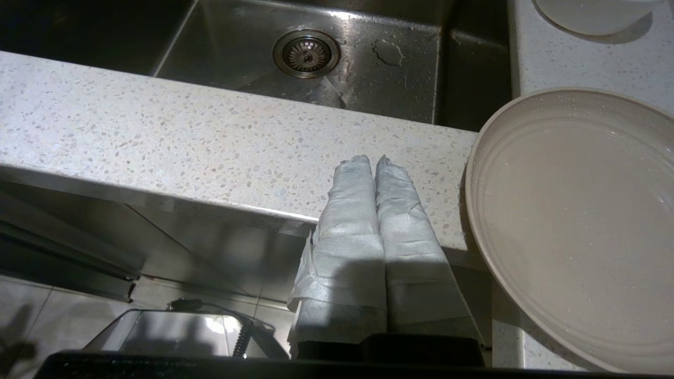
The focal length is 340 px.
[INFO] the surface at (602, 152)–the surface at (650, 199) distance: 4.6 centimetres
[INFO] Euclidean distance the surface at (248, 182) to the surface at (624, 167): 29.0 centimetres
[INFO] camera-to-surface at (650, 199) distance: 25.0 centimetres
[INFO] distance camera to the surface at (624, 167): 26.1 centimetres
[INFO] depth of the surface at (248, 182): 25.2 centimetres
